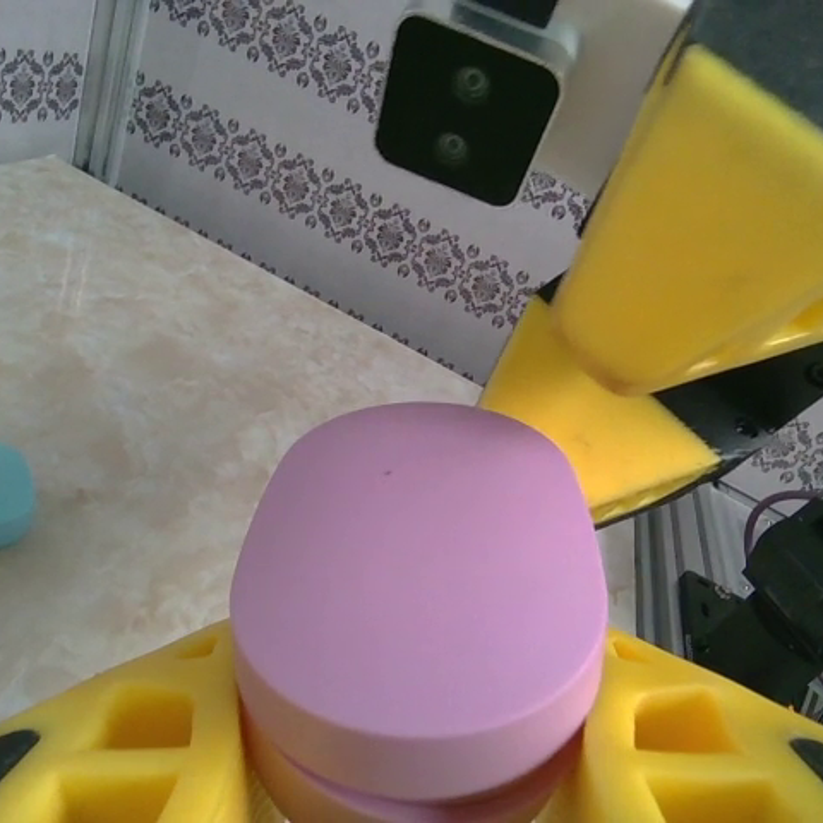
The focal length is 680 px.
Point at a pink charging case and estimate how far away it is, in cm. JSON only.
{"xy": [419, 592], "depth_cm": 6.5}
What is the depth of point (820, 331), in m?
0.089
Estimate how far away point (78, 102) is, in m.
0.736
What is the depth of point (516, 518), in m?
0.074
